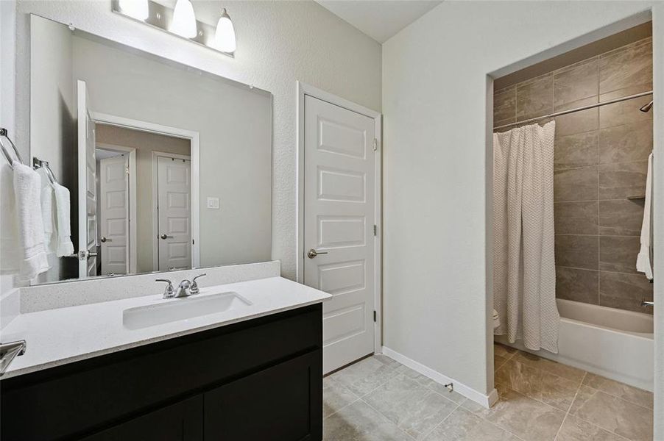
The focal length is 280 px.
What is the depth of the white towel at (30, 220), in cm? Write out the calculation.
Endpoints: (27, 165), (35, 279)
Actual size ~ 33.8 cm
Apparent size = sqrt((35 - 27)**2 + (279 - 165)**2) = 114 px
Distance = focal length * actual size / apparent size = 280 * 33.8 / 114 = 83.0 cm
